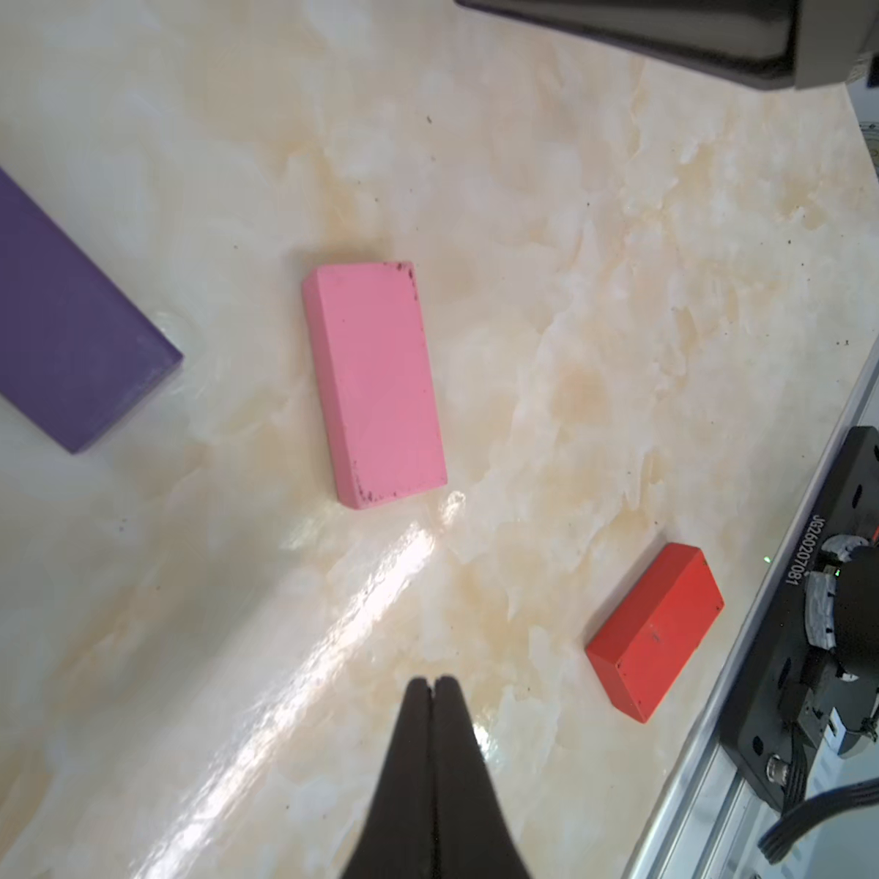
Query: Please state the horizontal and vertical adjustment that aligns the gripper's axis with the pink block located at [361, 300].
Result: 20 millimetres left, 58 millimetres up.
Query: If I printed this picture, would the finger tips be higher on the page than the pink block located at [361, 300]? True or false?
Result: False.
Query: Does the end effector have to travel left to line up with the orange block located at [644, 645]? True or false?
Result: False.
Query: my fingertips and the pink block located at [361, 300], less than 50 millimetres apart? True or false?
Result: False.
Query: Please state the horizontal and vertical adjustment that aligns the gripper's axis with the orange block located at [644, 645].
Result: 77 millimetres right, 60 millimetres down.
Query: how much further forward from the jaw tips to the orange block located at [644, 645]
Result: 65 millimetres.
